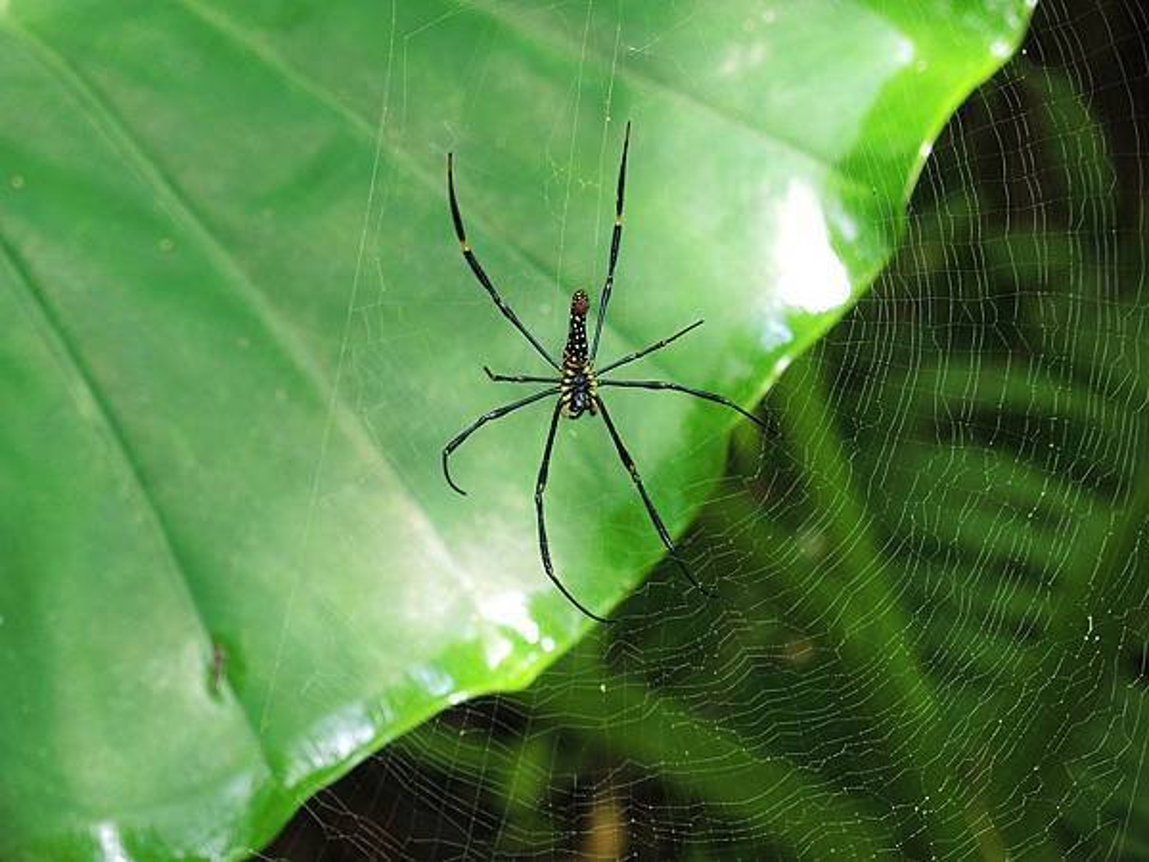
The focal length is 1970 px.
Relative to the camera, the spider at [577, 384] sits at a depth of 56.7 cm.
The spider at [577, 384] is roughly 8.1 cm across.
Along its longest axis, the spider at [577, 384] measures 14.0 cm.
